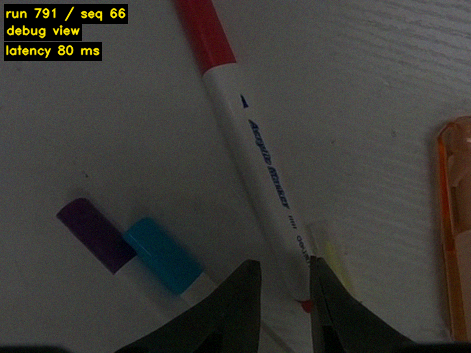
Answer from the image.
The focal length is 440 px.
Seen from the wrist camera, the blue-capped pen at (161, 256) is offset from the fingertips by 2 inches left.
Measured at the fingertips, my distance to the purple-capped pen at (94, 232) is 3 inches.
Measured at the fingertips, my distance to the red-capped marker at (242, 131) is 2 inches.
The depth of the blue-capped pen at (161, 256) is 6 inches.
